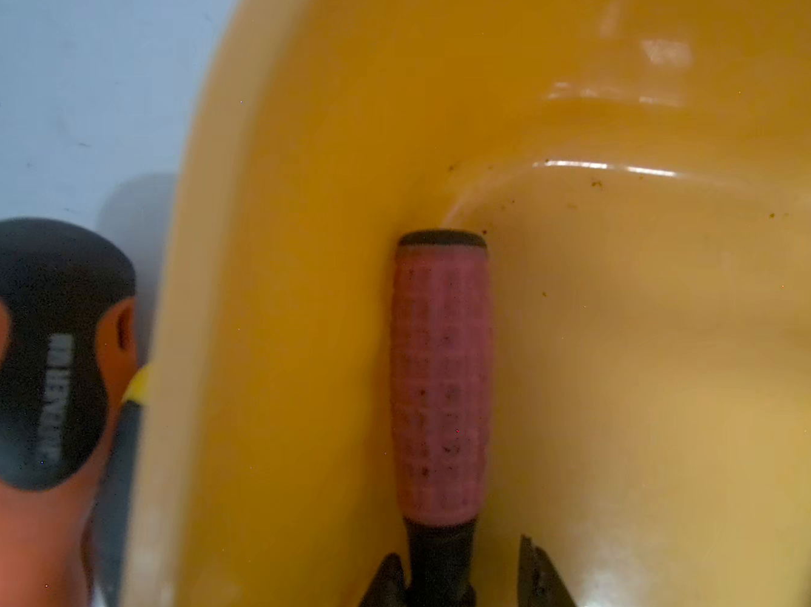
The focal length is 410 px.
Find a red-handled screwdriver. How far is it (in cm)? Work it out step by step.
Pixel: (441, 306)
Endpoints: (396, 467), (485, 467)
Size in pixels = 485 - 396 = 89 px
Physical size ~ 1.7 cm
Distance from the camera = focal length * physical size / size in pixels = 410 * 1.7 / 89 = 7.8 cm
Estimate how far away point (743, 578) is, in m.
0.100
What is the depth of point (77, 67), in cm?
9.8
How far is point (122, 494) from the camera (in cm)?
7.9
